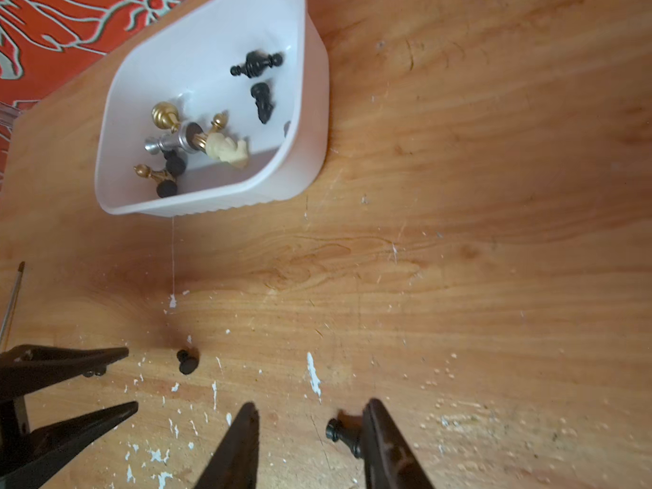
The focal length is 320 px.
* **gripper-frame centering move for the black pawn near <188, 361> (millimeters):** left by 115; down by 137
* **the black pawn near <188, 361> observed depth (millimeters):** 291
